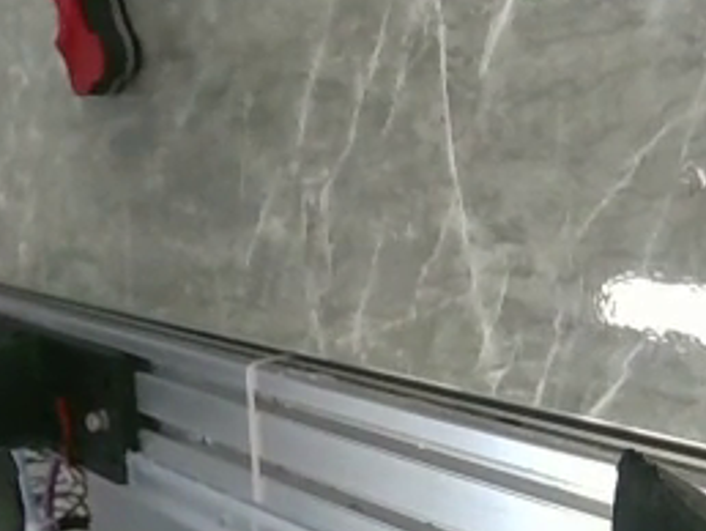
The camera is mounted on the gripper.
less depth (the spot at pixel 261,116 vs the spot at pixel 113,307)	the spot at pixel 261,116
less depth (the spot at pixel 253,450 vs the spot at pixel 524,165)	the spot at pixel 524,165
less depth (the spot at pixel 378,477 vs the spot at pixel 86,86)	the spot at pixel 378,477
